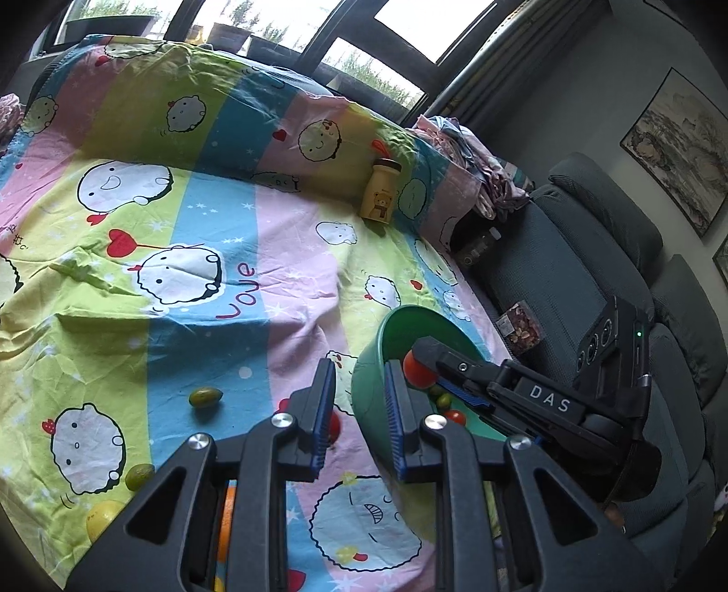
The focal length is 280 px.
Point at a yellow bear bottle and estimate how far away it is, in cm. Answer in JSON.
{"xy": [380, 191], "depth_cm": 54.3}
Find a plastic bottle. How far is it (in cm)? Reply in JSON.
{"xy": [478, 246], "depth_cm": 75.8}
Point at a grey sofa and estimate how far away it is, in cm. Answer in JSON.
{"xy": [568, 273], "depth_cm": 68.5}
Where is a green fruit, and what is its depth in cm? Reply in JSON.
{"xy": [206, 397], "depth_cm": 19.1}
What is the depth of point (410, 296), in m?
0.481
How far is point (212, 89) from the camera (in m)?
0.329
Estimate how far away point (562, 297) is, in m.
0.661
